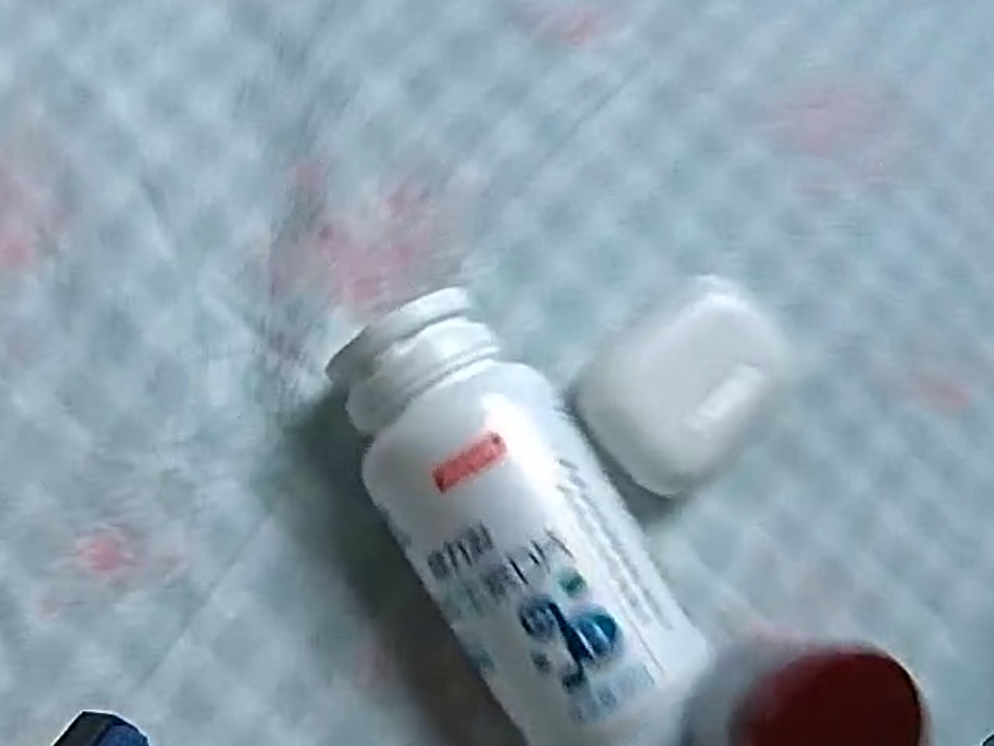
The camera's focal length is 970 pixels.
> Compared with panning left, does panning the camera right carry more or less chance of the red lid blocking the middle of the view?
More.
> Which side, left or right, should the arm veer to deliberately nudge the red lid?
Right.
